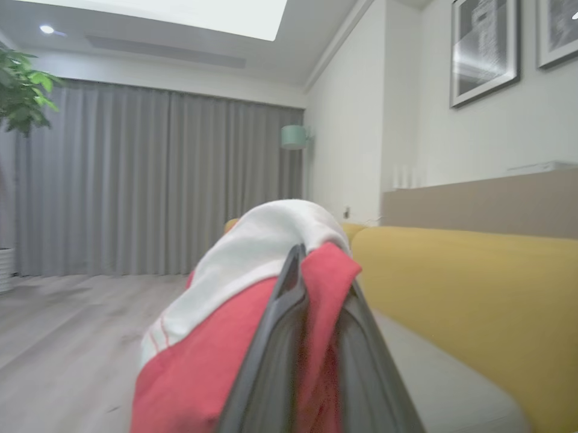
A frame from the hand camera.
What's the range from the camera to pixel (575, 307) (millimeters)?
I'd say 524 millimeters.
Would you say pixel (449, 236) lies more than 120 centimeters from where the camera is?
no
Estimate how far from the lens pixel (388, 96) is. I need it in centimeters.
190.9 centimeters or so.
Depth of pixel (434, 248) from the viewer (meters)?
0.951 meters or so.
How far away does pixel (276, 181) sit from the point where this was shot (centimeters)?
Depth: 375.1 centimeters.
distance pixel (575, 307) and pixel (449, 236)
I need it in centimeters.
The distance is about 46.4 centimeters.
